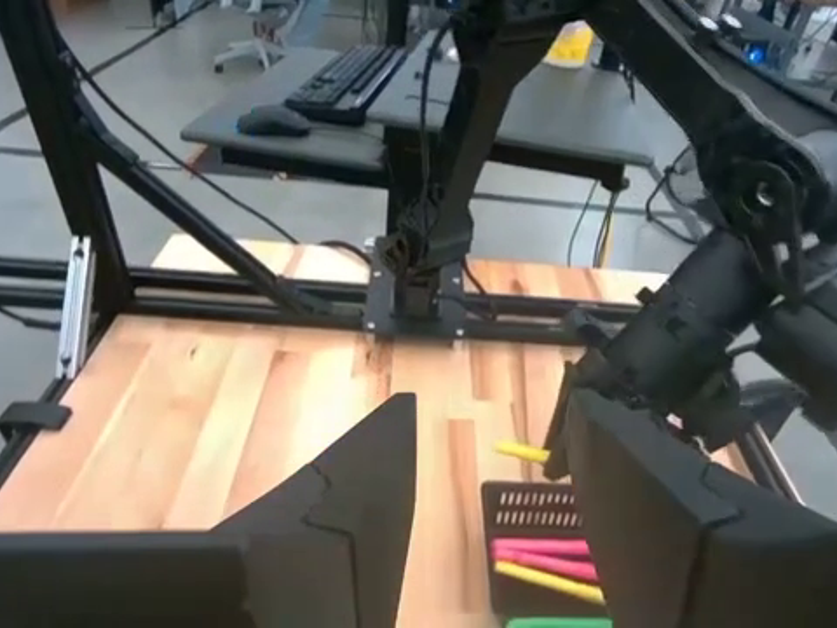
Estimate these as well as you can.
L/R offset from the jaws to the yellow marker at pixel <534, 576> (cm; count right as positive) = +6.4
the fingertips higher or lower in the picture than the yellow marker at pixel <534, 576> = higher
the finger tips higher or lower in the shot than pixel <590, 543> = higher
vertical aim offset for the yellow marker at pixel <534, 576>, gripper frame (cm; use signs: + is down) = +29.9
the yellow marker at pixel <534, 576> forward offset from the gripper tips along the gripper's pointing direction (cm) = 25.5
